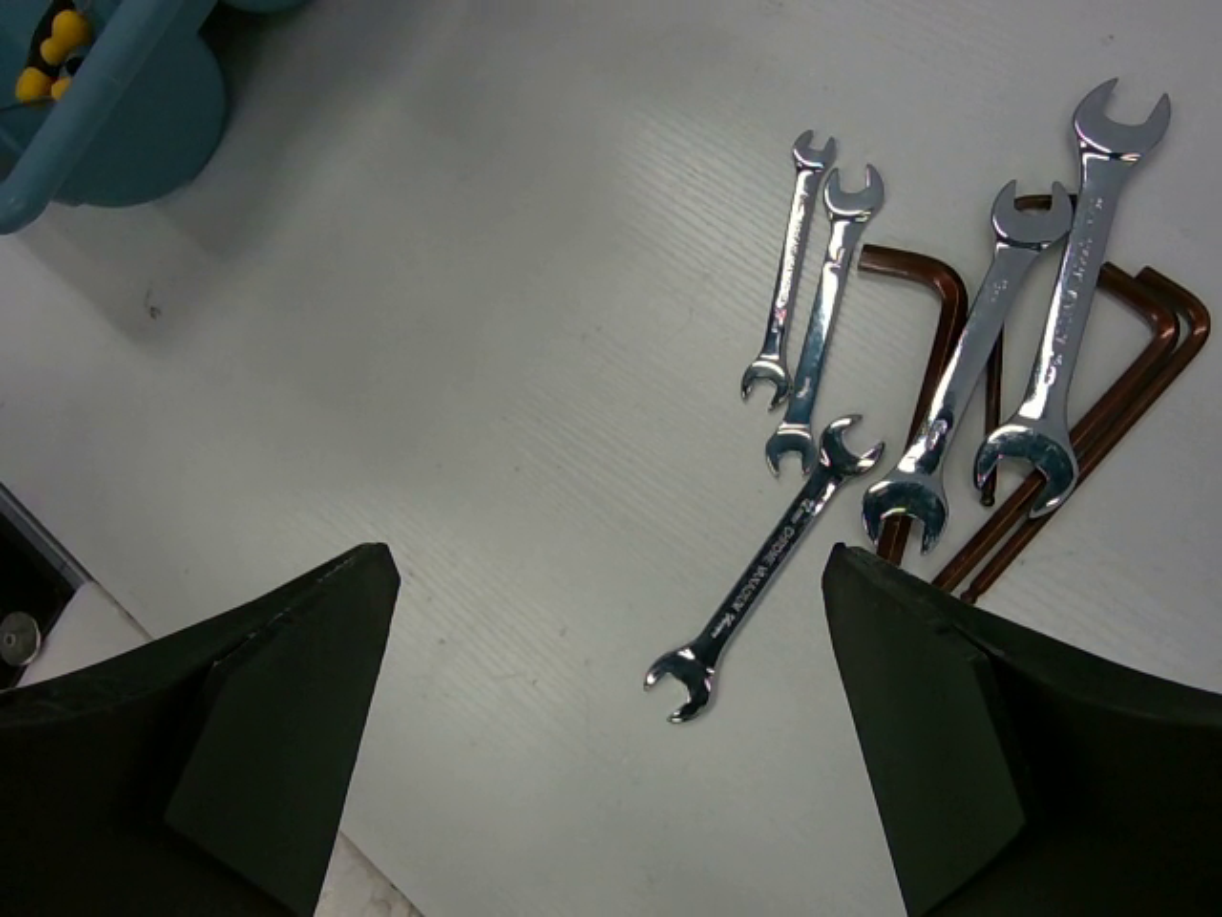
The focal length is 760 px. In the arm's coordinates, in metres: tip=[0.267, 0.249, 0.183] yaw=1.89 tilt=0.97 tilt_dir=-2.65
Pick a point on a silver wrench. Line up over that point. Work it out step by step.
Silver wrench: pixel (694, 663)
Where the gripper would land: (714, 543)
Offset right in the picture ≈ -0.009 m
Offset up in the picture ≈ -0.050 m
Picture right, in the arm's axes = (cos(yaw), sin(yaw)) = (cos(1.89), sin(1.89)) = (-0.314, 0.949)
Picture up, in the arm's axes = (-sin(yaw), cos(yaw)) = (-0.949, -0.314)
Move = offset right × picture right + offset up × picture up = -0.009 × (-0.314, 0.949) + (-0.050) × (-0.949, -0.314) = (0.050, 0.007) m
Goal = tip + move = (0.267, 0.249) + (0.050, 0.007) = (0.317, 0.256) m
Length of the move = √(0.050² + 0.007²) = 0.050 m
Lined up before moving (within 0.02 m)? 0.050 ≥ 0.02, so no
